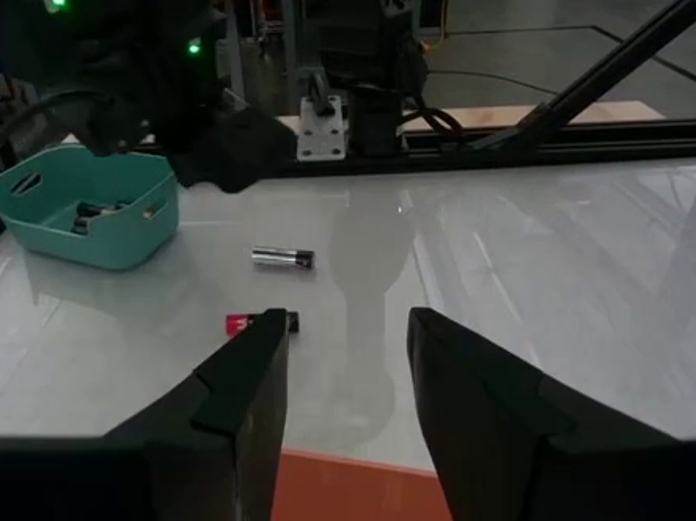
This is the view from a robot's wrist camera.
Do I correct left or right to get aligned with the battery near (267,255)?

left

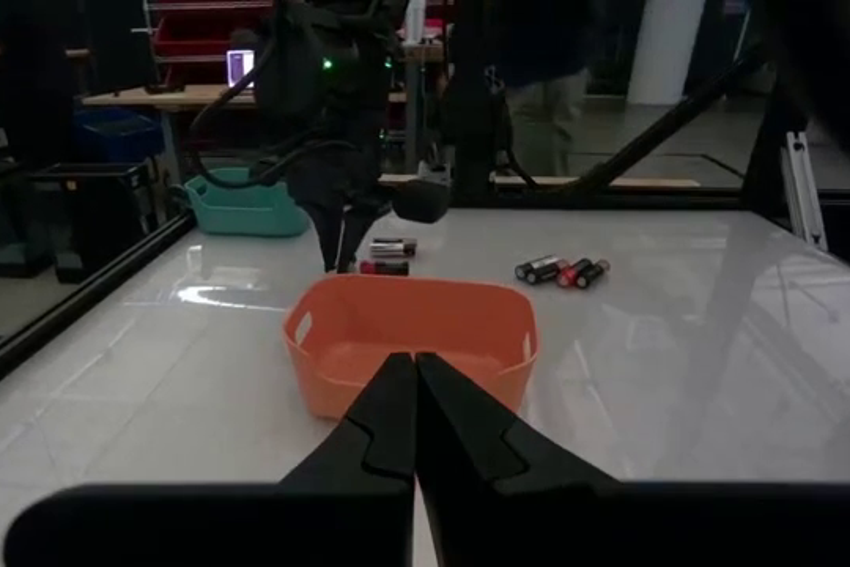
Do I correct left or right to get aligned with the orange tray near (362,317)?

left

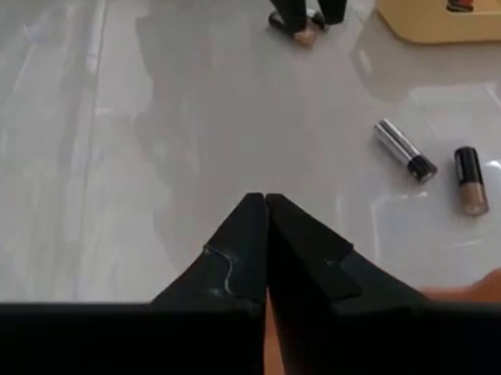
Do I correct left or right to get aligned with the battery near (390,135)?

right

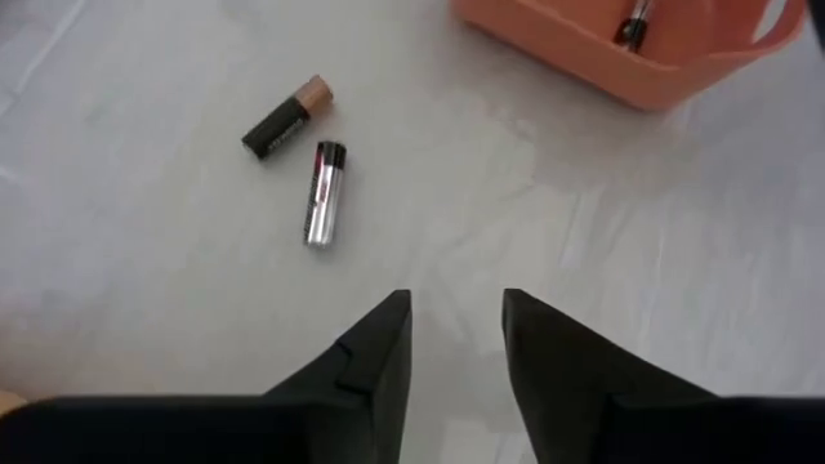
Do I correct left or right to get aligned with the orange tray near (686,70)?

right

